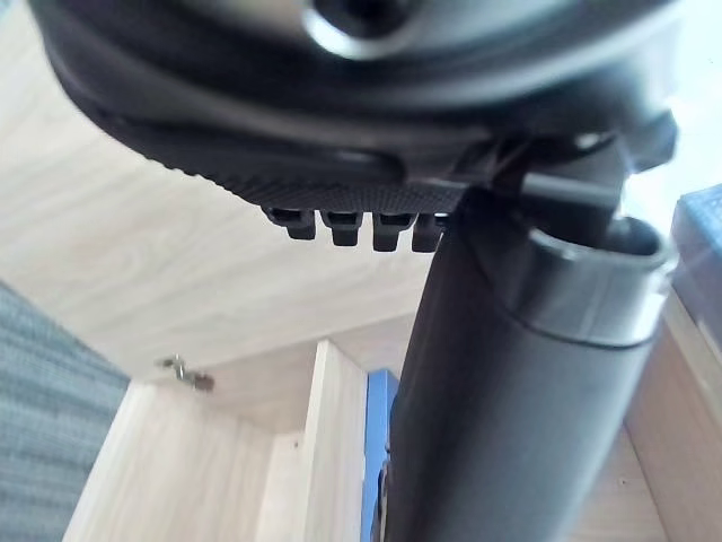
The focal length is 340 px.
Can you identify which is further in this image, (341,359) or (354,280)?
(341,359)

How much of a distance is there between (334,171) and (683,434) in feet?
1.604

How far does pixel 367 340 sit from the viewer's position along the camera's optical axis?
1.523 ft

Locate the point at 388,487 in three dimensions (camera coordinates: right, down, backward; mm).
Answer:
(3, 44, -75)

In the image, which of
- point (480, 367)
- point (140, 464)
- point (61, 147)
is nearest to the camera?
point (480, 367)

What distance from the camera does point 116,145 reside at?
316 millimetres

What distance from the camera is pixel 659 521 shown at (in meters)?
0.456

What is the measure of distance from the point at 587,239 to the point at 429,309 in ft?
0.093

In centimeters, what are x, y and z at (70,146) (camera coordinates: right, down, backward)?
(-29.7, -13.8, -32.3)

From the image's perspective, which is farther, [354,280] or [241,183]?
[354,280]

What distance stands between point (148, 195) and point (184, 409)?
1.460 feet

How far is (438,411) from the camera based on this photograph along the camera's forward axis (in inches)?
2.33

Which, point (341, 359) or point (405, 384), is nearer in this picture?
point (405, 384)

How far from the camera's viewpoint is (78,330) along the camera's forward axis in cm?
54.2

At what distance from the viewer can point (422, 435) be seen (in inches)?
2.46

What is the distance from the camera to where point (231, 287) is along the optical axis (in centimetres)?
42.6

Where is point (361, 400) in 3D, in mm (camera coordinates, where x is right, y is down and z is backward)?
(-20, 162, -487)

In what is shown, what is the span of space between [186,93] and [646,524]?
27.14 inches

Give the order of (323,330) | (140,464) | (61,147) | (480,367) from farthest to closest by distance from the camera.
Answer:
(140,464) > (323,330) > (61,147) > (480,367)

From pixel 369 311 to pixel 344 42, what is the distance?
387 millimetres

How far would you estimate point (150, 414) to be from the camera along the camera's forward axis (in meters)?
0.580

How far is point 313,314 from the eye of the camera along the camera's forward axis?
44.1 centimetres
